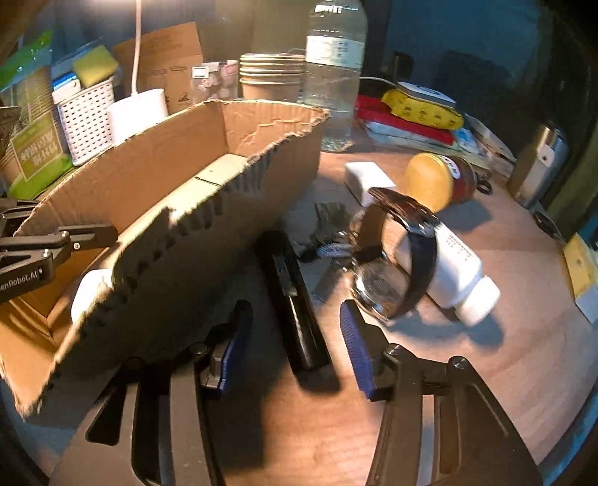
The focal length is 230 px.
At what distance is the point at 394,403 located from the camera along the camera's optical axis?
51 millimetres

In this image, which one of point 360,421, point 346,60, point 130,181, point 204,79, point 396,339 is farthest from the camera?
point 204,79

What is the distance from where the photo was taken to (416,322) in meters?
0.128

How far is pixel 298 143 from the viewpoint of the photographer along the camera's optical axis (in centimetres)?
13.2

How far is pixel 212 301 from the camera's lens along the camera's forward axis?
0.130m

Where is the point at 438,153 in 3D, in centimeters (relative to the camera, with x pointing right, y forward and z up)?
(22.8, 29.6, 14.5)

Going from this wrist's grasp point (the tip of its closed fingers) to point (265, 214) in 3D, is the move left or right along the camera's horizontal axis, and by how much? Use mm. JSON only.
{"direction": "left", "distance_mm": 19}

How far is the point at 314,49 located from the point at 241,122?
0.111 metres

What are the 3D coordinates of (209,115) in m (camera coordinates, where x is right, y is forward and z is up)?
(-0.086, 0.196, 0.130)

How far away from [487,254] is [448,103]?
0.260 m

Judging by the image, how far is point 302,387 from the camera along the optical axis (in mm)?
102

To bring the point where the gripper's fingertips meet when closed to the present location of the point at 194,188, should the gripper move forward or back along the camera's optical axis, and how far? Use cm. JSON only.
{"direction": "forward", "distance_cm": 6.6}

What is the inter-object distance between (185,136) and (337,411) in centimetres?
24.0

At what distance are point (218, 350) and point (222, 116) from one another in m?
0.222

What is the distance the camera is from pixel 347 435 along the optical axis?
85 millimetres

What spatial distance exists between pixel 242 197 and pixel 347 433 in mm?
129

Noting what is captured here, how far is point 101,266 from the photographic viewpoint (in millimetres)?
130

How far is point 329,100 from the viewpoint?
0.215m

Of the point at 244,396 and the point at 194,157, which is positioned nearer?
the point at 244,396

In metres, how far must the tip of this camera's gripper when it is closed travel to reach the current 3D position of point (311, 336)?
0.024

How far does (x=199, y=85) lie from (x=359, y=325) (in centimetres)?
28.5

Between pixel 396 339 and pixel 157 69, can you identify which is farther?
pixel 157 69

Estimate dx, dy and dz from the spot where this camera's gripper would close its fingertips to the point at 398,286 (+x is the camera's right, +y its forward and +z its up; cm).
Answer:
(6.5, 0.8, 0.9)

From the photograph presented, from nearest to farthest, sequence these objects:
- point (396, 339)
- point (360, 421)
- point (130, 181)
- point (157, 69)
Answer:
point (360, 421) → point (396, 339) → point (130, 181) → point (157, 69)

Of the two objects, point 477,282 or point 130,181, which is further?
point 130,181

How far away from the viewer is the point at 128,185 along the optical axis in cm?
14.8

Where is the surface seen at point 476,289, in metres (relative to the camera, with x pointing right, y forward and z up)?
(0.109, 0.106, -0.027)
